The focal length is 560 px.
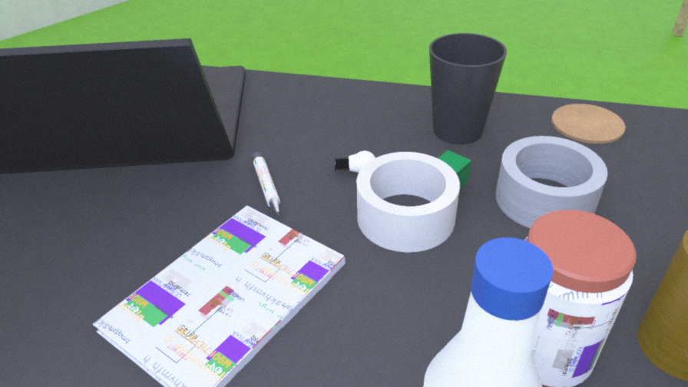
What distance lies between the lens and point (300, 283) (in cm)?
50.9

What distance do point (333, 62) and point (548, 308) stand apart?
2.41 meters

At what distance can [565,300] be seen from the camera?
1.206 ft

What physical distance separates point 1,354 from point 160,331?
13.5 centimetres

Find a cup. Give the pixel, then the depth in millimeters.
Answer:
(463, 84), 626 millimeters

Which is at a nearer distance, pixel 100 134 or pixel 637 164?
pixel 100 134

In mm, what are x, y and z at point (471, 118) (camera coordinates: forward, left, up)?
(661, -151, 88)

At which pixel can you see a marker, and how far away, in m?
[266, 182], 0.620 m

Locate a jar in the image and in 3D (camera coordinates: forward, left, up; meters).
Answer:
(579, 292), at (0.365, -0.153, -0.064)

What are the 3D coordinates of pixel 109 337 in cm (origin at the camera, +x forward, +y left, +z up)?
(46.9, 19.6, -12.0)

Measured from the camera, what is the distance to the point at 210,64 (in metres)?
2.70

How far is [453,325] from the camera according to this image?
48.2cm

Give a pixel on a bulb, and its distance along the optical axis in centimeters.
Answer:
[354, 161], 63.4 centimeters

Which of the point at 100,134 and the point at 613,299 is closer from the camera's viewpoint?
the point at 613,299

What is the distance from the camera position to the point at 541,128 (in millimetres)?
712

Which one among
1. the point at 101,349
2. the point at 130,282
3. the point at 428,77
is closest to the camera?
the point at 101,349

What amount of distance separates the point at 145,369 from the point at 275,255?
5.95 inches

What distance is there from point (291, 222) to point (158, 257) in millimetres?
137

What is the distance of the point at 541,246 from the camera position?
0.38 m

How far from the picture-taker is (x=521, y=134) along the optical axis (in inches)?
27.65

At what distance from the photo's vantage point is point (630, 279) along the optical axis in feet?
1.23
